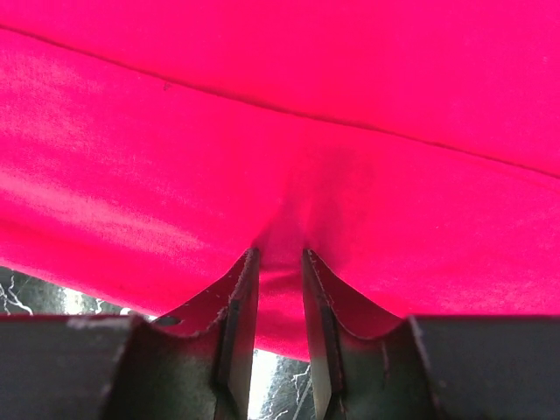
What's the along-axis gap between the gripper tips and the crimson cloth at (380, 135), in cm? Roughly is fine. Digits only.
2

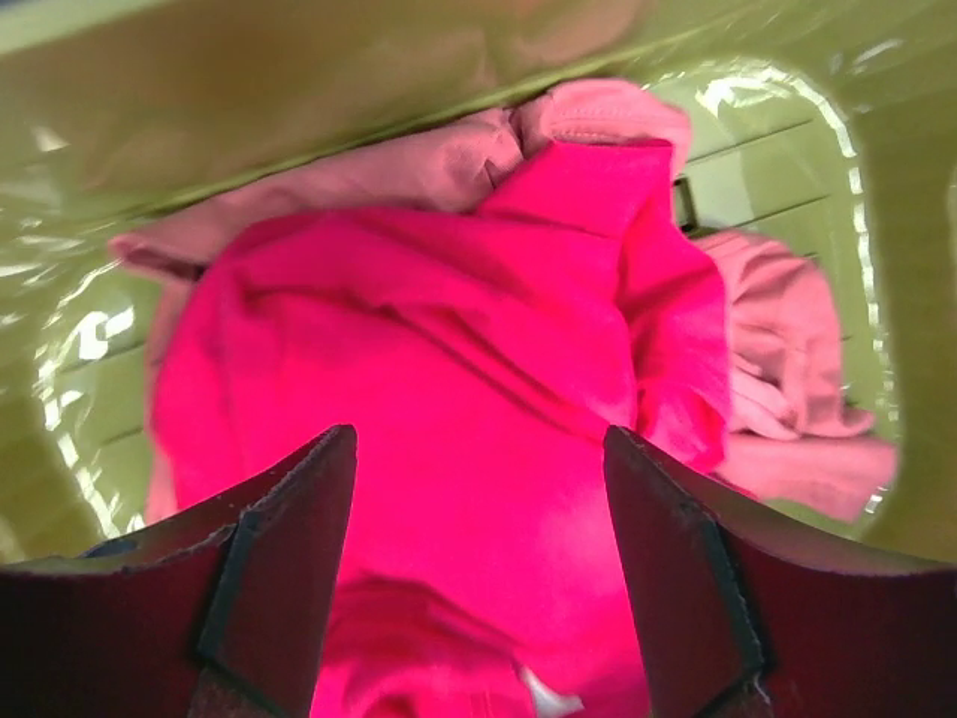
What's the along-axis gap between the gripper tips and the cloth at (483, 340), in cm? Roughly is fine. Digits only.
3

